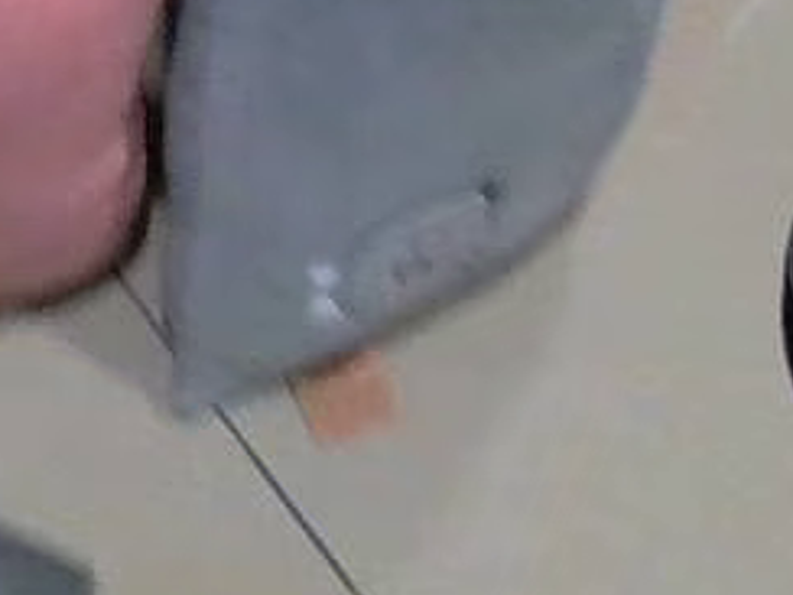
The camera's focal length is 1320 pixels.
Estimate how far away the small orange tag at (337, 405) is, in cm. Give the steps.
Real size ≈ 4.4 cm
Edge pixels: (303, 420), (390, 384)
Size in the image = √((390 − 303)² + (420 − 384)²) = 94 px
Depth = focal length × real size / size in the image = 1320 × 4.4 / 94 = 61.8 cm
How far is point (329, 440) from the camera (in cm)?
58.6
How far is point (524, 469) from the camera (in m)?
0.602
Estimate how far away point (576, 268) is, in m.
0.663
